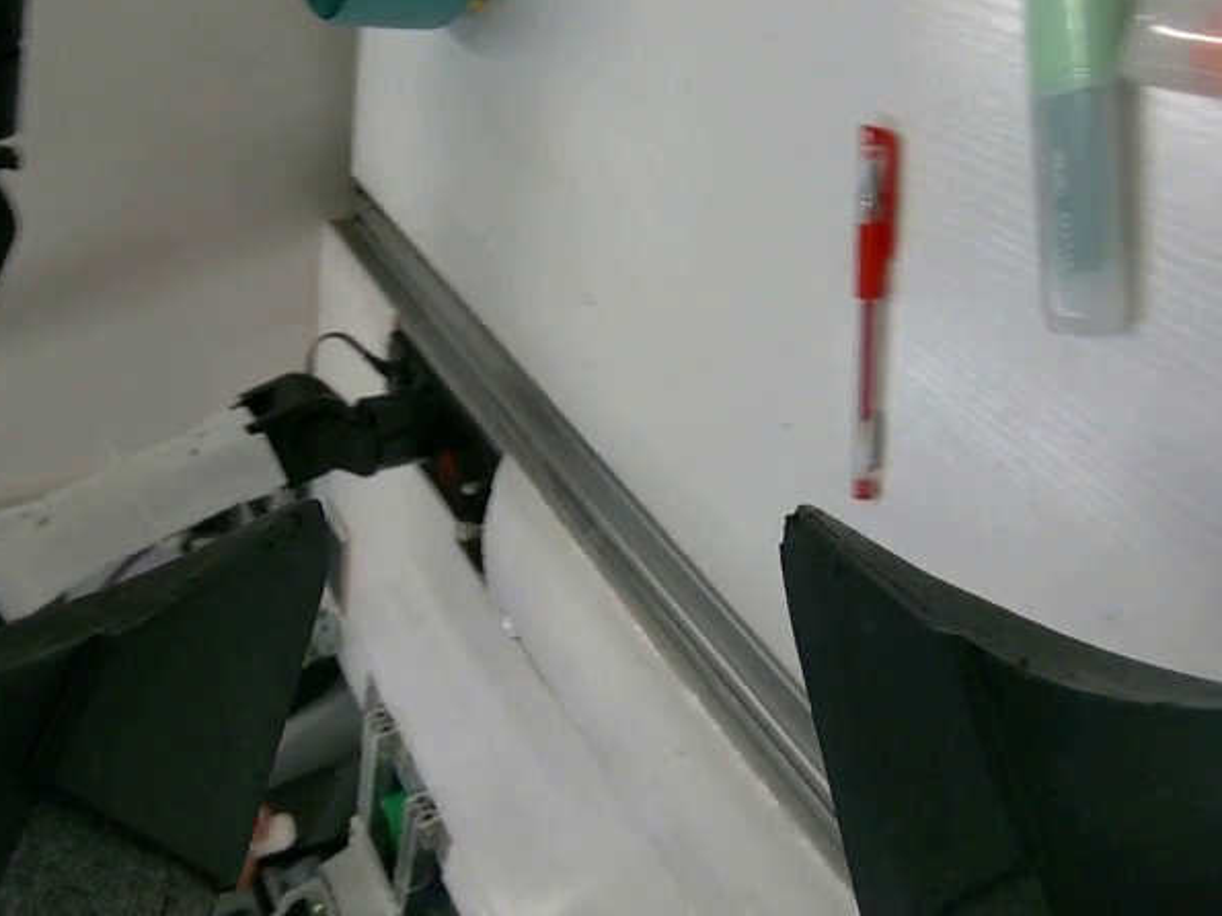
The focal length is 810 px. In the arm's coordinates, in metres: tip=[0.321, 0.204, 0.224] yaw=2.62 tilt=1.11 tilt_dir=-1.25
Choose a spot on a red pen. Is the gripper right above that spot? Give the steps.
Red pen: at (877, 198)
Spot straight below the gripper: (1093, 397)
Error right in the image ~ -0.082 m
Error up in the image ~ 0.064 m
Image right, in the arm's axes = (cos(yaw), sin(yaw)) = (cos(2.62), sin(2.62)) = (-0.867, 0.498)
Image up, in the arm's axes = (-sin(yaw), cos(yaw)) = (-0.498, -0.867)
Move = error right * image right + error up * image up = -0.082 * (-0.867, 0.498) + 0.064 * (-0.498, -0.867) = (0.039, -0.096) m
New position = tip + move = (0.321, 0.204) + (0.039, -0.096) = (0.360, 0.108) m
Length of the move = sqrt(0.039**2 + (-0.096)**2) = 0.104 m
Lined up (within 0.02 m)? 0.104 >= 0.02, so no
